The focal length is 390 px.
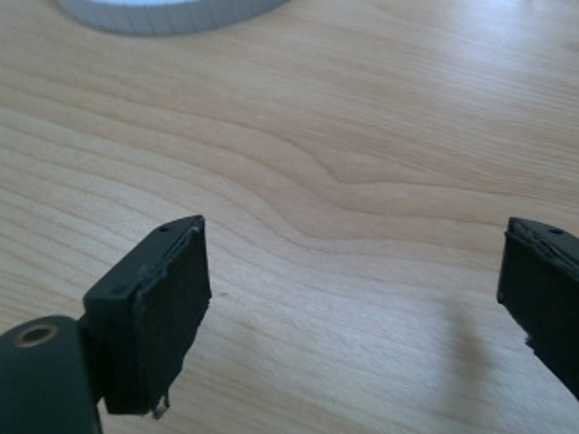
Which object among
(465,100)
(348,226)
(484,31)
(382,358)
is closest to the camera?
(382,358)

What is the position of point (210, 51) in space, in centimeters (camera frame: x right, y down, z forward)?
(-3.7, -7.8, 18.9)

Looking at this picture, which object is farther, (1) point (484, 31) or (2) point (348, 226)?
(1) point (484, 31)

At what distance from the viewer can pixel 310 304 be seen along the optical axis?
0.121 m

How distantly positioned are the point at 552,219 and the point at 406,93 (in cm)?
7.6

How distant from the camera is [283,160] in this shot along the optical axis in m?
0.150

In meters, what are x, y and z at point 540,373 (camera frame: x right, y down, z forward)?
(0.070, 0.044, 0.104)

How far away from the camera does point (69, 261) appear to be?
138 millimetres

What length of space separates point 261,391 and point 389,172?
0.280 feet

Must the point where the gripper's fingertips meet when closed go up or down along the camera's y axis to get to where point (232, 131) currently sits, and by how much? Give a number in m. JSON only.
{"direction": "up", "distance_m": 0.041}

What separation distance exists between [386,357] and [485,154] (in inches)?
3.35

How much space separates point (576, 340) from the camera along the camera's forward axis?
6.6cm

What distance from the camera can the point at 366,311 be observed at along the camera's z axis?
0.387ft

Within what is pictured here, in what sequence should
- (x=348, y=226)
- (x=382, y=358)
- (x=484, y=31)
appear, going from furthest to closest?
(x=484, y=31) → (x=348, y=226) → (x=382, y=358)

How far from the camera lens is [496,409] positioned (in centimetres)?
10.1

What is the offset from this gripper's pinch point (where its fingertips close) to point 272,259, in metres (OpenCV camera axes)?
(-0.023, 0.007, 0.019)

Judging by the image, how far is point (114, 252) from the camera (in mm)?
137

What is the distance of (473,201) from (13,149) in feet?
0.593

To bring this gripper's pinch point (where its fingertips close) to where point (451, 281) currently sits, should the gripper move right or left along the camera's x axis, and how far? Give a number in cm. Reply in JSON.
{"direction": "right", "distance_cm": 3.3}

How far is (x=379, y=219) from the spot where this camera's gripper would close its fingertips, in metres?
0.026

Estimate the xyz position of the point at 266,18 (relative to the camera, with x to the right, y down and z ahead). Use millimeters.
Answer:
(-11, -100, 198)

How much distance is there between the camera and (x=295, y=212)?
0.453ft

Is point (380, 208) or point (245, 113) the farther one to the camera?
point (245, 113)

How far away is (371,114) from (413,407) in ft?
0.354

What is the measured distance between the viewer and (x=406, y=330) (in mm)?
114

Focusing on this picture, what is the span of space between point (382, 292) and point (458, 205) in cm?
4.3
